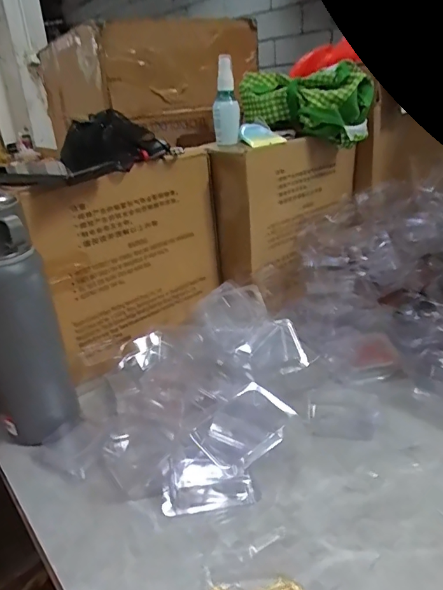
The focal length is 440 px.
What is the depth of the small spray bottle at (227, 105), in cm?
64.1
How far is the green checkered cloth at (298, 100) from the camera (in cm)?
69.3
